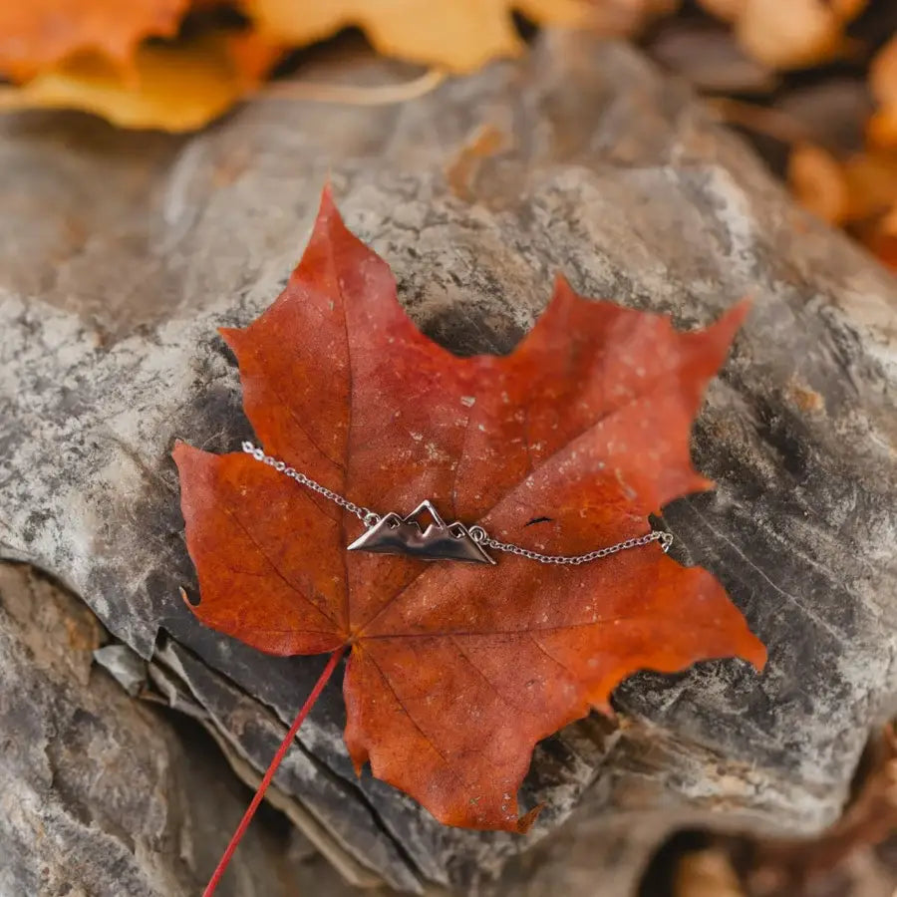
Along the viewing direction, how far away is the red maple leaf located at [483, 470]?
A: 12 in
B: 6 in
A: 12 in
Estimate the real-world distance between the surface at [709, 509] and the mountain pendant located at [422, 539]. Answer in inches.
3 in
Between the red maple leaf located at [483, 470] and the surface at [813, 257], what's the distance?
A: 3 in
B: 5 in
C: 13 in
D: 8 in
B: 5 in
Which sits in front relative to the camera, the mountain pendant or the surface at [813, 257]?
A: the mountain pendant
B: the surface at [813, 257]
A: the mountain pendant
How far back from the lens is the surface at [230, 736]?
A: 7 in
B: 24 in
C: 13 in
C: 13 in
What's the depth to the surface at [709, 509]?
A: 23 in
B: 13 in
B: 13 in
How far away from the viewer does the surface at [720, 203] sit?
A: 14 in
B: 7 in
A: 14 in
